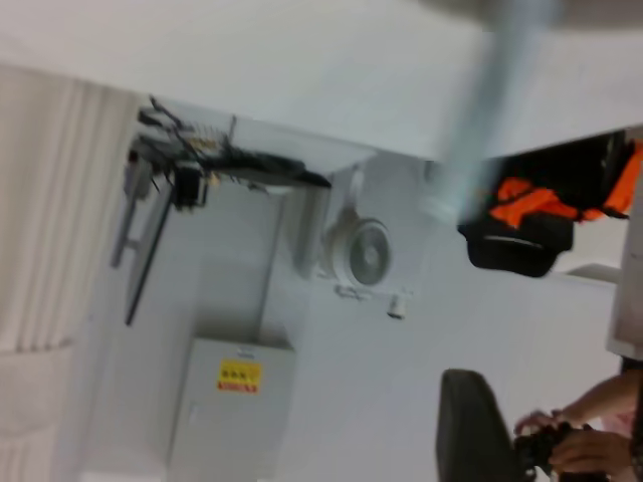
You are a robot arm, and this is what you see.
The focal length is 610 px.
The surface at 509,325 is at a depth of 268.9 cm.
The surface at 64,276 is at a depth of 69.5 cm.
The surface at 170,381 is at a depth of 245.9 cm.
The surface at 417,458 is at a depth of 262.7 cm.
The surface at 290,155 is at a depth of 124.0 cm.
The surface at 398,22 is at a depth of 33.7 cm.
